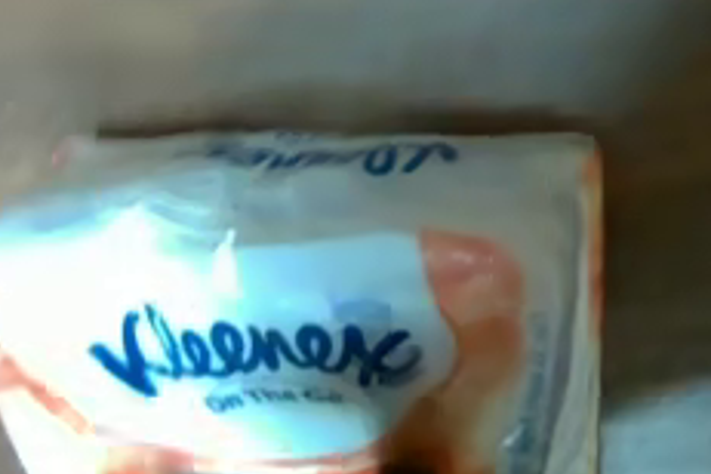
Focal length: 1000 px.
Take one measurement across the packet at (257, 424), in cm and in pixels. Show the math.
True size ~ 5.4 cm
Opposite edges: (4, 424), (595, 424)
Apparent size = 595 - 4 = 591 px
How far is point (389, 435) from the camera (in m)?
0.082
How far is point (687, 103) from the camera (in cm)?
8.7
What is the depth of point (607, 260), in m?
0.095
